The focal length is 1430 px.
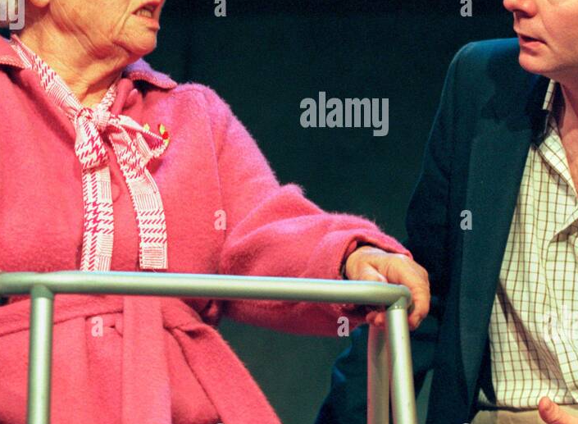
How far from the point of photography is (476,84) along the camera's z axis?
8.58ft

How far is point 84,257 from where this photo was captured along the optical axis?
7.09 feet

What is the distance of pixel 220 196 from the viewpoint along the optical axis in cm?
233

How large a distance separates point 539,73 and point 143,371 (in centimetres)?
86

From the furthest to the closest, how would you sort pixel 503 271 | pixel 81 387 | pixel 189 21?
pixel 189 21, pixel 503 271, pixel 81 387

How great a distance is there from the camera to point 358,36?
10.4 feet

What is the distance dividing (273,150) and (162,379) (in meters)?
1.20

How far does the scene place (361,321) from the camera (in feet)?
7.04

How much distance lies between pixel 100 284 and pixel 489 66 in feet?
3.60

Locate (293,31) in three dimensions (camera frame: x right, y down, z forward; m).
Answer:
(0.01, -0.40, 3.16)

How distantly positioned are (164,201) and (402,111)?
109 centimetres

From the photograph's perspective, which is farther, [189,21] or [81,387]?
[189,21]

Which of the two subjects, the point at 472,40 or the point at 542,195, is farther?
the point at 472,40

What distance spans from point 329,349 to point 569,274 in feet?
3.30

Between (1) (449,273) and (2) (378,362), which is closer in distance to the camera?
(2) (378,362)

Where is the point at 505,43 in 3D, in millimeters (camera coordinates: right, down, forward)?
(406, -317, 2673)

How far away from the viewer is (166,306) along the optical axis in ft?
7.30

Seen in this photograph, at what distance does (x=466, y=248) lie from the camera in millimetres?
2467

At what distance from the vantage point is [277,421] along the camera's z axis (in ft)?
7.32

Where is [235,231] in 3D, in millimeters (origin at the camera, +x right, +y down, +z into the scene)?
(-85, 31, 2307)

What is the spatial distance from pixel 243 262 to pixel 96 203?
26cm

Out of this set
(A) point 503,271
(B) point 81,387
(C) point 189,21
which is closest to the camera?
(B) point 81,387

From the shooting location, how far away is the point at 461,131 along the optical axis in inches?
101
